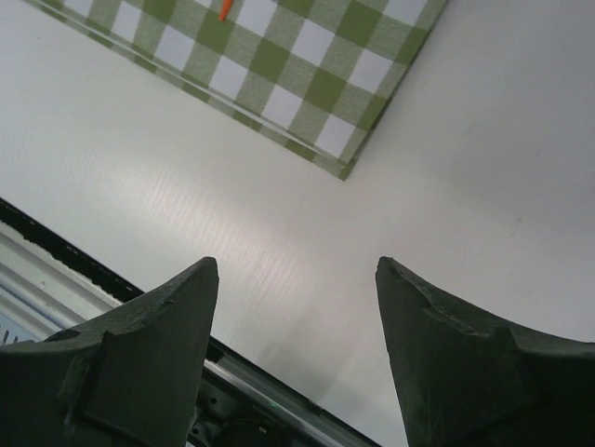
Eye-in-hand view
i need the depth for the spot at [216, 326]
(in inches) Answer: 12.6 in
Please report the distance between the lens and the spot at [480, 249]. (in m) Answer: 0.264 m
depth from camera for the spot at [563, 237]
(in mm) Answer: 252 mm
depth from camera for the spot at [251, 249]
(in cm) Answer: 30.0 cm
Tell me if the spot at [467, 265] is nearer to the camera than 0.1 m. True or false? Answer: false
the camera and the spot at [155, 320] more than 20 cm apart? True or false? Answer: false
